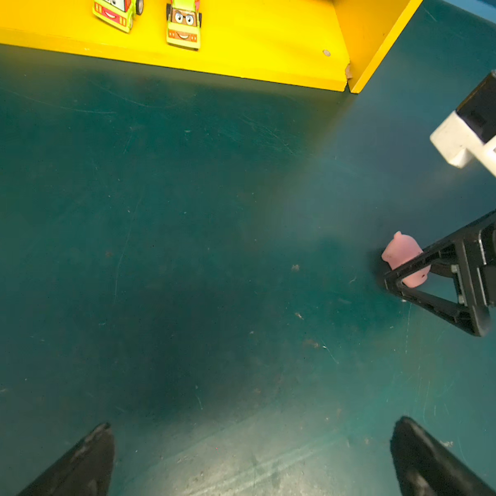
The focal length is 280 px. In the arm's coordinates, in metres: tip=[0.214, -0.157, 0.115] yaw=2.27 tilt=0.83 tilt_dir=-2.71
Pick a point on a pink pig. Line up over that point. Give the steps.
Pink pig: pixel (402, 250)
Going straight down, the gripper lands at: (205, 404)
Error right in the picture ≈ 0.165 m
Error up in the picture ≈ 0.114 m
Picture right, in the arm's axes = (cos(yaw), sin(yaw)) = (cos(2.27), sin(2.27)) = (-0.644, 0.765)
Picture up, in the arm's axes = (-sin(yaw), cos(yaw)) = (-0.765, -0.644)
Move = error right × picture right + error up × picture up = 0.165 × (-0.644, 0.765) + 0.114 × (-0.765, -0.644) = (-0.193, 0.053) m
Goal = tip + move = (0.214, -0.157) + (-0.193, 0.053) = (0.021, -0.104) m
Distance to move = √((-0.193)² + 0.053²) = 0.200 m
Lined up before moving (within 0.02 m)? 0.200 ≥ 0.02, so no
